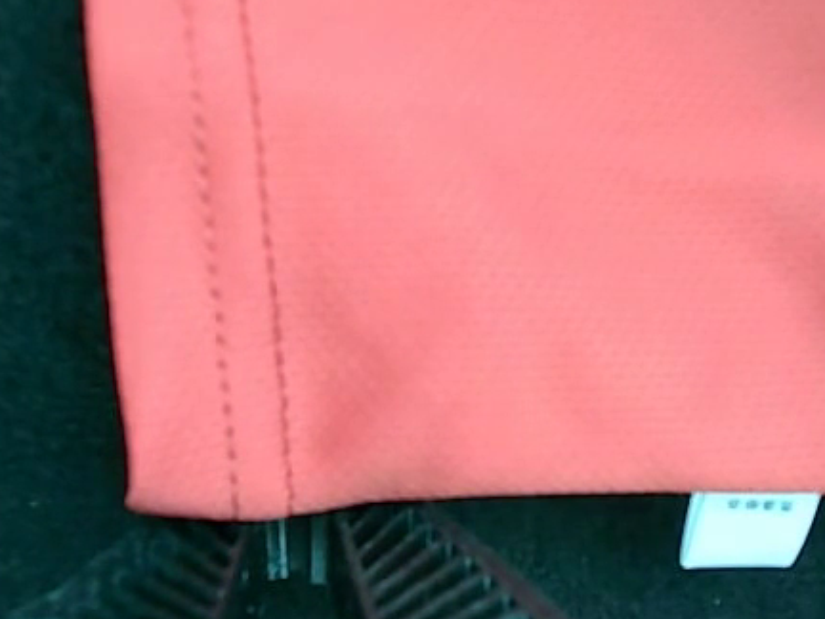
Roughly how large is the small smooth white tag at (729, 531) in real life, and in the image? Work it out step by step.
True size ≈ 1.7 cm
Opposite edges: (682, 531), (808, 531)
Size in the image = 808 − 682 = 126 px
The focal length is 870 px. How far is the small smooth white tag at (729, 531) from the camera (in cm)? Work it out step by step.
Depth = focal length × true size / size in the image = 870 × 1.7 / 126 = 11.7 cm
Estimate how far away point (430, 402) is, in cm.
10.8
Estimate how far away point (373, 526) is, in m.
0.106
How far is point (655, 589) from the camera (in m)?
0.125
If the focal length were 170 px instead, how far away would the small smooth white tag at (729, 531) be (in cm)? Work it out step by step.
Depth = focal length × true size / size in the image = 170 × 1.7 / 126 = 2.3 cm
